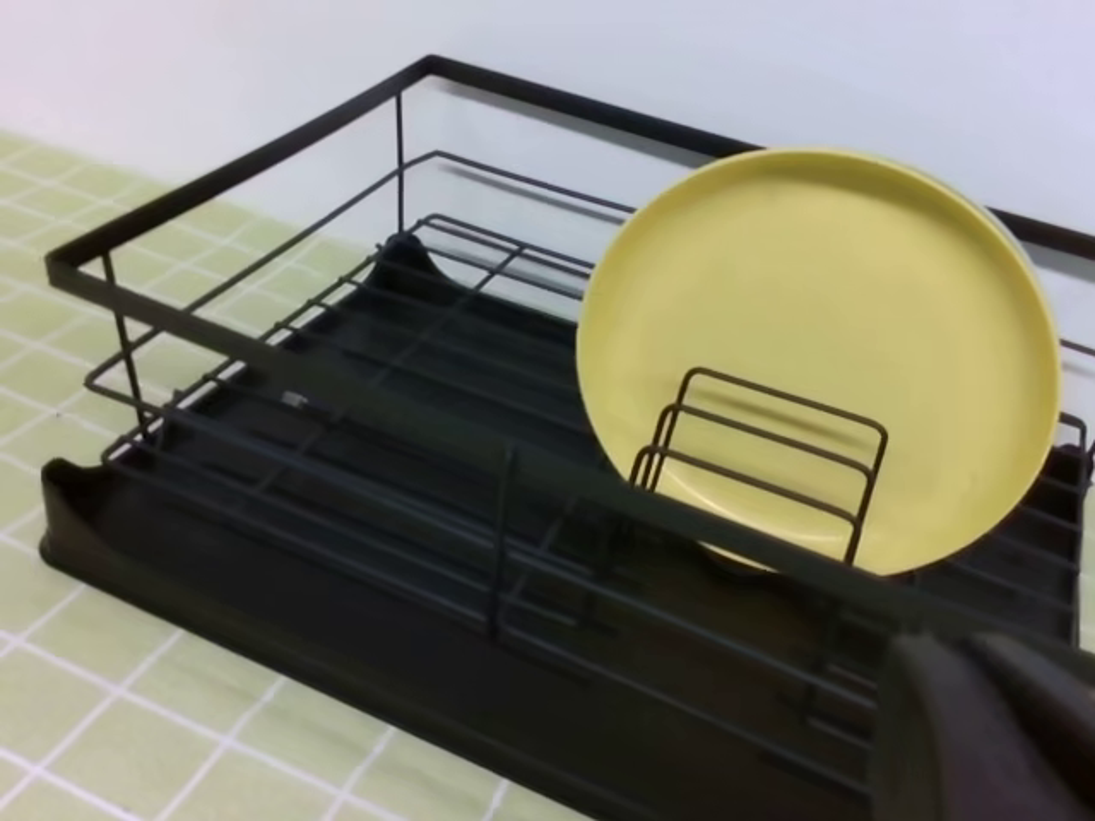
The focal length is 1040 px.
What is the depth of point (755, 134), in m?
0.56
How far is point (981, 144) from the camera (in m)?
0.52
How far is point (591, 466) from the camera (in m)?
0.52
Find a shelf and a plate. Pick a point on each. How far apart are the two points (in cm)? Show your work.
Shelf: at (327, 496), depth ~ 47.3 cm
Plate: at (820, 356), depth ~ 43.3 cm
Difference across the image ~ 22.1 cm
Depth difference = 47.3 - 43.3 = 4.0 cm
Straight-line distance = sqrt(difference across the image**2 + depth difference**2) = sqrt(22.1**2 + 4.0**2) = 22.5 cm
